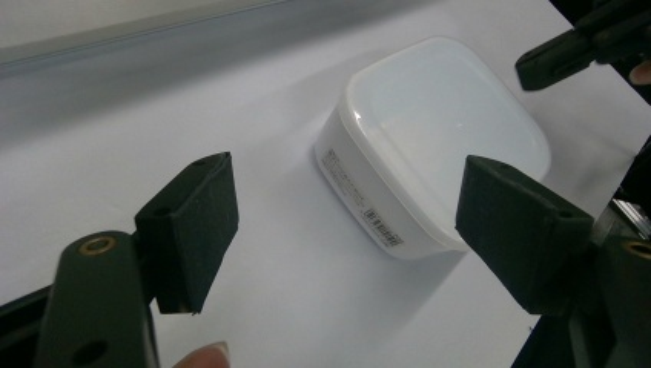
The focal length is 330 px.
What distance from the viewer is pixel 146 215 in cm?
7.1

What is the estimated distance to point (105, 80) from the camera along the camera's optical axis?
0.19 metres

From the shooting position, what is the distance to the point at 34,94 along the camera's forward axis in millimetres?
176

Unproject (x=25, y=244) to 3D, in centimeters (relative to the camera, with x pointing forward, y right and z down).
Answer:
(15.1, -13.7, 2.7)

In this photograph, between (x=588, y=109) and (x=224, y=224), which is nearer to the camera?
(x=224, y=224)

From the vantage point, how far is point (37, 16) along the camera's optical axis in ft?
0.59

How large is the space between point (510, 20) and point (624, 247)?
429mm

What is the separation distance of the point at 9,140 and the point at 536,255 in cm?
22.6

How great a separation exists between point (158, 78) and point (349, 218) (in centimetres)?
14.8

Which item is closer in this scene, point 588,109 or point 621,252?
point 621,252

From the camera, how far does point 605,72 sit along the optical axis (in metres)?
0.44

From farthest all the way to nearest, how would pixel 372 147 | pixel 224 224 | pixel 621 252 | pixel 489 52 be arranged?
pixel 489 52 → pixel 372 147 → pixel 224 224 → pixel 621 252

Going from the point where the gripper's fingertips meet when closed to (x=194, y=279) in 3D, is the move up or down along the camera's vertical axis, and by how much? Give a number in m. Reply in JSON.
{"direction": "down", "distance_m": 0.027}

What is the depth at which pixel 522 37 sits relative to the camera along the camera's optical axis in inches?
15.62

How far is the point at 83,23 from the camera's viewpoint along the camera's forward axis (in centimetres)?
18.8

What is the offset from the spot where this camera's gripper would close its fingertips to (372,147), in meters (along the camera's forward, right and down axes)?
(0.056, 0.018, -0.013)

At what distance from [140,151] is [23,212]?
0.06m

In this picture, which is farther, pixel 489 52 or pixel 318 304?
pixel 489 52

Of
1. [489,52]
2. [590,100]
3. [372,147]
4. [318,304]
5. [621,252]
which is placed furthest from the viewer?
[590,100]

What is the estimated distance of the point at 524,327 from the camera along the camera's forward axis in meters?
0.23

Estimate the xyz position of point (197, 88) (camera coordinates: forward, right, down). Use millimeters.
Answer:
(213, -82, -62)

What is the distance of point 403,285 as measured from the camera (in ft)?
0.69

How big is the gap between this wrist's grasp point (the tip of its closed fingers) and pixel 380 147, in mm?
62

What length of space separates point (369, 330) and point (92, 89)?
0.21 m

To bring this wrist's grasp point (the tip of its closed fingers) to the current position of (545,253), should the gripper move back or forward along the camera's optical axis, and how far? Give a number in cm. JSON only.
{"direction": "back", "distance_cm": 3.4}

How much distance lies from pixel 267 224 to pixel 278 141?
5.7 centimetres

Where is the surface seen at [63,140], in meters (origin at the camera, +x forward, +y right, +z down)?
(0.173, -0.137, -0.023)
